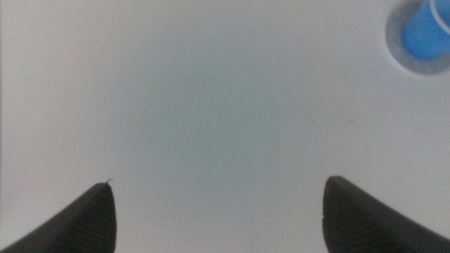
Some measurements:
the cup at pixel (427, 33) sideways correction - Right: 0.22 metres
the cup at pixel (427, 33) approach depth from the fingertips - 0.25 metres
